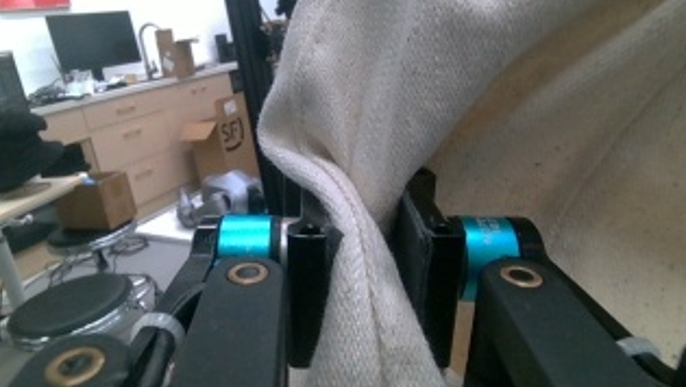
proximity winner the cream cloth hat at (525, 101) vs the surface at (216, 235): The surface at (216, 235)
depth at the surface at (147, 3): 3.68 meters
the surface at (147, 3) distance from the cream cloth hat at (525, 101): 4.20 meters
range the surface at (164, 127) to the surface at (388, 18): 3.40 meters
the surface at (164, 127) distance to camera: 3.23 meters
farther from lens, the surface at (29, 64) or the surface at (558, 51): The surface at (29, 64)
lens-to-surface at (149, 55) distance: 3.60 meters
